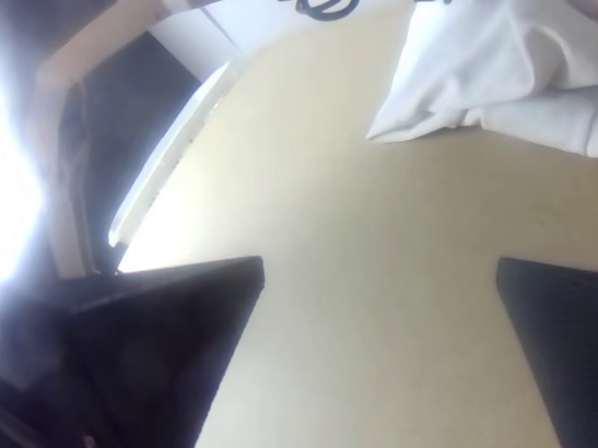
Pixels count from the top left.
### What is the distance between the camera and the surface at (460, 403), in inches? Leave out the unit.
7.8

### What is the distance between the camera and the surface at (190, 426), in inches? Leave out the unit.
3.1

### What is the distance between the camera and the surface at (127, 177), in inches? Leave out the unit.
59.7

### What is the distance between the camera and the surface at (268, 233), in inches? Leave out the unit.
17.0

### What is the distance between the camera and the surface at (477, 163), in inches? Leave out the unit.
10.9

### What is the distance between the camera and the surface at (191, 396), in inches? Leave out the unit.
3.1

